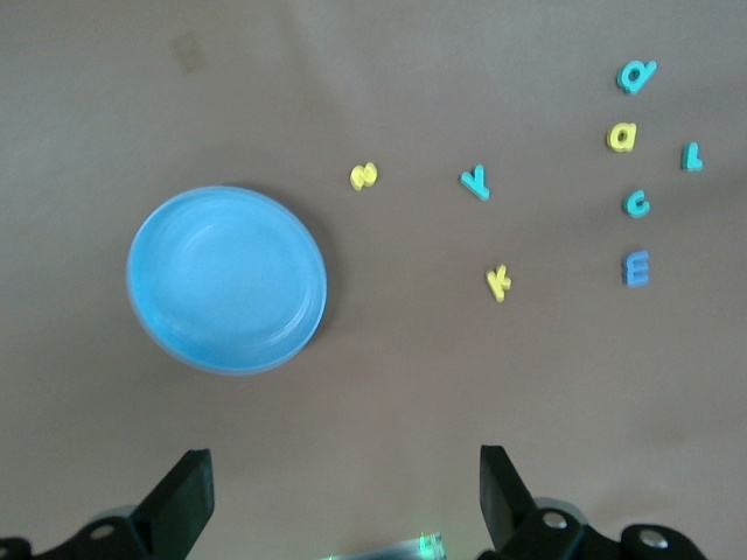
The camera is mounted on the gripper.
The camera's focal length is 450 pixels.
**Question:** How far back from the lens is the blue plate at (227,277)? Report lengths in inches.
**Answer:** Approx. 18.6 inches.

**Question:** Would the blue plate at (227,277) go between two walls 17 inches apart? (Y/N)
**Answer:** Y.

